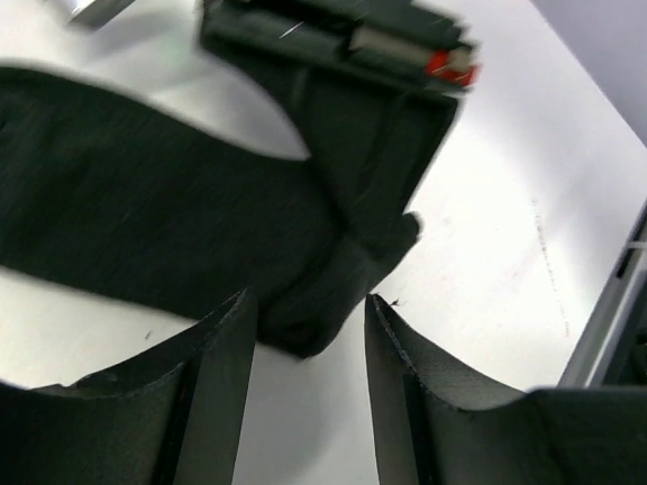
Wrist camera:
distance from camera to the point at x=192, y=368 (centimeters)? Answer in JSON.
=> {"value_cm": 8.3}
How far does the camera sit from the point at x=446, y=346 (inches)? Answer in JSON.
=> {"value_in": 9.2}
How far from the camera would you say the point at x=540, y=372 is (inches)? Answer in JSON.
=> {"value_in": 10.2}
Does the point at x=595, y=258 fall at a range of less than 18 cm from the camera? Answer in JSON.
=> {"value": false}
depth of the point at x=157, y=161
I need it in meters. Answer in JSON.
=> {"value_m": 0.193}
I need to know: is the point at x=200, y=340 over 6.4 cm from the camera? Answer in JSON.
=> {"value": true}
